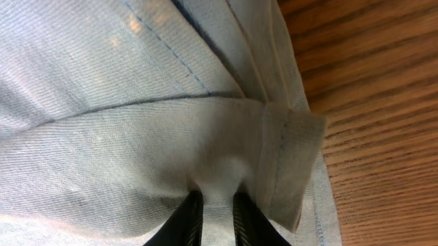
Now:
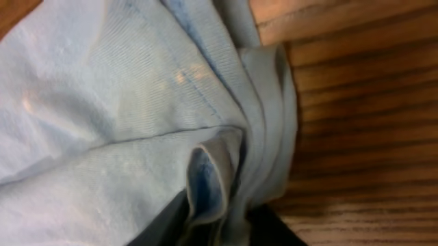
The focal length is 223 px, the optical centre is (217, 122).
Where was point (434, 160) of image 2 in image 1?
[400, 65]
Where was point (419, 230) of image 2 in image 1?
[385, 142]
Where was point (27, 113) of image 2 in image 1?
out of view
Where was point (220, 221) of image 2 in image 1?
on the gripper
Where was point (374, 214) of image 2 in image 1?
[343, 136]
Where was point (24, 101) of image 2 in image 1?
out of view
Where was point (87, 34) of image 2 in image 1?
out of view
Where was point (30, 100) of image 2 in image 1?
out of view
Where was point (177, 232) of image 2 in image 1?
on the gripper
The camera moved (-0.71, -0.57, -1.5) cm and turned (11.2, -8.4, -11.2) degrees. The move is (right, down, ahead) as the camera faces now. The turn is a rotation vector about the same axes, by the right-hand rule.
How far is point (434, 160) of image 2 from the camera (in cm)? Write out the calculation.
In image 1: (400, 65)
Lens distortion: small
With the camera's turn undone = (400, 65) rotated by (-11.2, 8.4, 11.2) degrees = (463, 149)
Parallax in x = 463 - 434 = 29 px
Pixels from centre = 463 - 217 = 246 px
Depth = (focal length * move right - pixels from centre * move ahead) / parallax = (223 * (-0.71) - 246 * (-1.5)) / 29 = (-158.33 - (-369)) / 29 = 210.67 / 29 = 7.3 cm
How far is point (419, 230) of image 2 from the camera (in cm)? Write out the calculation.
In image 1: (385, 142)
Lens distortion: small
With the camera's turn undone = (385, 142) rotated by (-11.2, 8.4, 11.2) degrees = (442, 237)
Parallax in x = 442 - 419 = 23 px
Pixels from centre = 442 - 217 = 225 px
Depth = (focal length * move right - pixels from centre * move ahead) / parallax = (223 * (-0.71) - 225 * (-1.5)) / 23 = (-158.33 - (-337.5)) / 23 = 179.17 / 23 = 7.8 cm
